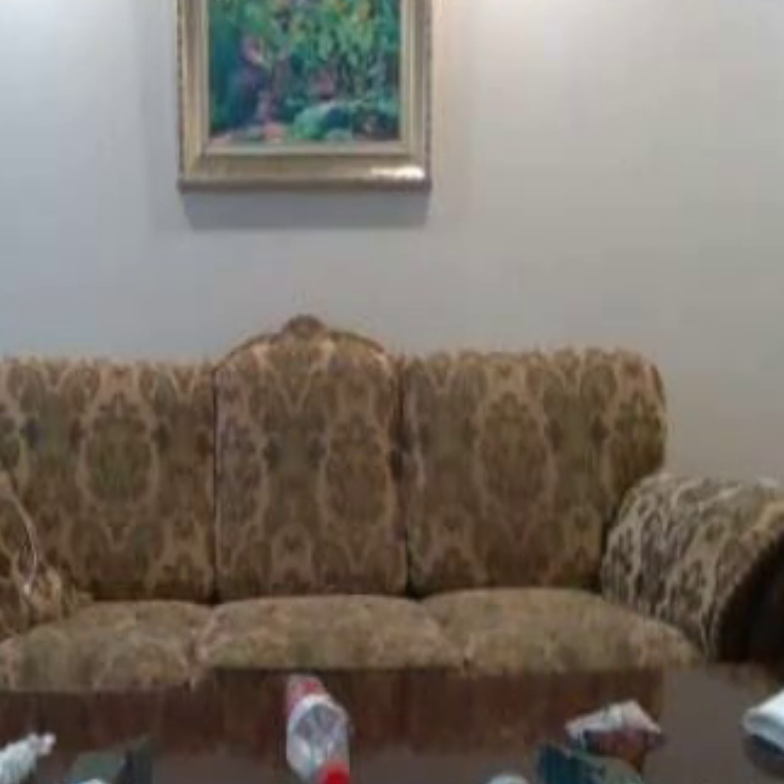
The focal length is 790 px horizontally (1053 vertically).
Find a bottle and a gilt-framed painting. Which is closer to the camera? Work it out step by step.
Bottle: at (316, 719), depth ≈ 90.1 cm
Gilt-framed painting: at (304, 3), depth ≈ 245.2 cm
Compare the depths: 90.1 < 245.2
Answer: bottle
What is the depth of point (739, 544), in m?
1.639
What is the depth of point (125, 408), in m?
2.220
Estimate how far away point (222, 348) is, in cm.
252.6
